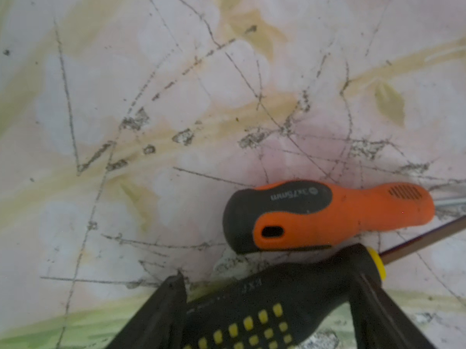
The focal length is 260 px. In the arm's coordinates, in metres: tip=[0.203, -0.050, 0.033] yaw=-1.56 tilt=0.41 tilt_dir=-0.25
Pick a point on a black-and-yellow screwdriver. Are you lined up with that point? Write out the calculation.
Black-and-yellow screwdriver: at (263, 318)
Going straight down, the gripper lands at: (268, 289)
Offset right in the image ~ -0.002 m
Offset up in the image ~ -0.008 m
Image right, in the arm's axes = (cos(yaw), sin(yaw)) = (cos(-1.56), sin(-1.56)) = (0.011, -1.000)
Image up, in the arm's axes = (-sin(yaw), cos(yaw)) = (1.000, 0.011)
Move = offset right * image right + offset up * image up = -0.002 * (0.011, -1.000) + (-0.008) * (1.000, 0.011) = (-0.008, 0.002) m
Goal = tip + move = (0.203, -0.050) + (-0.008, 0.002) = (0.195, -0.048) m
Length of the move = sqrt((-0.008)**2 + 0.002**2) = 0.008 m
Lined up (within 0.02 m)? 0.008 < 0.02, so yes
